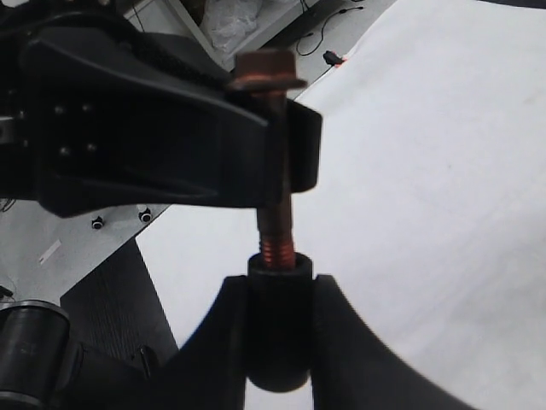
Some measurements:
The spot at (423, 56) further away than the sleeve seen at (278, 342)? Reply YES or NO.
YES
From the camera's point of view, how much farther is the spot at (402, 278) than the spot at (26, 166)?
Along the optical axis, the spot at (402, 278) lies beyond the spot at (26, 166) by 21.0 centimetres.
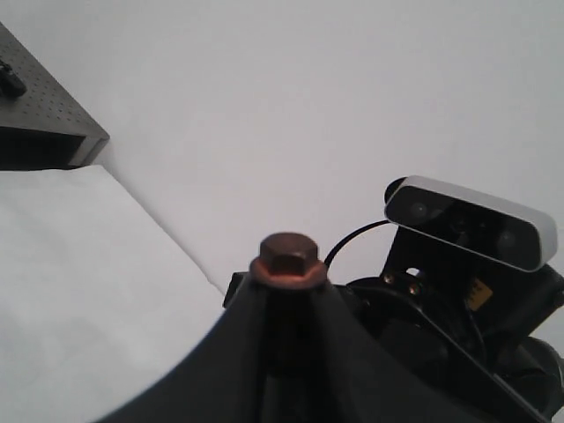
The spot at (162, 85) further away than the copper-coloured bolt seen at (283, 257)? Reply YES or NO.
YES
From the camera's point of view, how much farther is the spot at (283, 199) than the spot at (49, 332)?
Along the optical axis, the spot at (283, 199) lies beyond the spot at (49, 332) by 25.5 centimetres.
